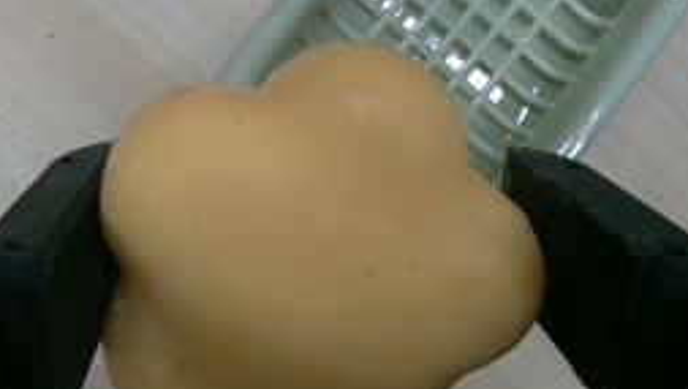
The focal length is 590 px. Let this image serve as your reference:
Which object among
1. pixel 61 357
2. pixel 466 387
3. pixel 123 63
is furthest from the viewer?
pixel 466 387

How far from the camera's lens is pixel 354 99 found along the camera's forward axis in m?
0.075

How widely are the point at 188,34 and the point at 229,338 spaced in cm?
11.4

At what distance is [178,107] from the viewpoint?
7.5 cm

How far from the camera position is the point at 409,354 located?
3.00 inches

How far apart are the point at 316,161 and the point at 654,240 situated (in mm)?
40

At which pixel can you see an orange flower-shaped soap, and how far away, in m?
(324,254), 0.074 m

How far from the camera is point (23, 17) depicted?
151mm

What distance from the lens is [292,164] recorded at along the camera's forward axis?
0.074 m

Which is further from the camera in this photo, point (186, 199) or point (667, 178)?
point (667, 178)

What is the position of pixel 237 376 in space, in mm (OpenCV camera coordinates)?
(-14, 23, 77)

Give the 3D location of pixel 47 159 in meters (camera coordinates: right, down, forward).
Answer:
(-0.084, -0.010, 0.157)

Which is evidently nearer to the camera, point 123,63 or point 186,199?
point 186,199

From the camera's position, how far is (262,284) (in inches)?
2.89

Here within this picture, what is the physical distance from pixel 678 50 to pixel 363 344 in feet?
0.591

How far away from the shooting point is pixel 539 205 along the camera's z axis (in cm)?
9.2

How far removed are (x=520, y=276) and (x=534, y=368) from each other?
13.2 centimetres

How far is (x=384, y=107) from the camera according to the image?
0.248 feet
